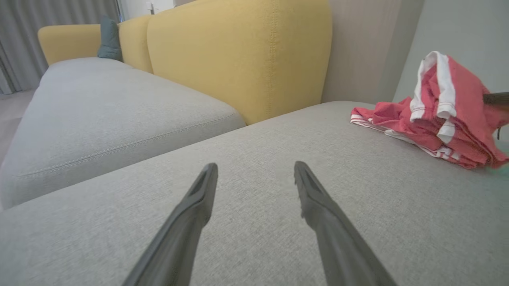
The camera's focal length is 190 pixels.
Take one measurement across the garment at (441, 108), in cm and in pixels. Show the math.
Actual size ≈ 13.4 cm
Opposite edges: (424, 151), (460, 64)
Apparent size = √((460 − 424)² + (151 − 64)²) = 94 px
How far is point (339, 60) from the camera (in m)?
0.679
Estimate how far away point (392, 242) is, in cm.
16.2
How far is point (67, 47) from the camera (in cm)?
183.0
